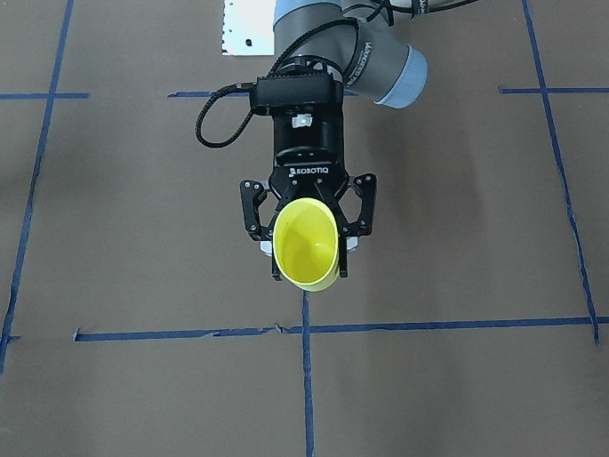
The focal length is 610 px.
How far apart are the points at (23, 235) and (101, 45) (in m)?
0.353
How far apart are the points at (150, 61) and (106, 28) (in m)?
0.104
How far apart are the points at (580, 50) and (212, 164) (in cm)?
66.1
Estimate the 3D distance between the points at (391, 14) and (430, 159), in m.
0.241
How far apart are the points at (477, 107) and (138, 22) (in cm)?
59.0
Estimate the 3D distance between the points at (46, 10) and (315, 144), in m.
0.707
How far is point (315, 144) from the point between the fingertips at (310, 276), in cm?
13.2
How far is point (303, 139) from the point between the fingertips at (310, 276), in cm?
13.7
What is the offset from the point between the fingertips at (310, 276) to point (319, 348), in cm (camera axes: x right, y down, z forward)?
-0.1, 10.4, 20.9
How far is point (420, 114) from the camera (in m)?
0.992
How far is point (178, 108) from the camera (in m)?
0.972
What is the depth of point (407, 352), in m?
0.825
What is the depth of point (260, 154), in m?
0.949
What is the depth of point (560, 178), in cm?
95.8
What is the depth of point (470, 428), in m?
0.788
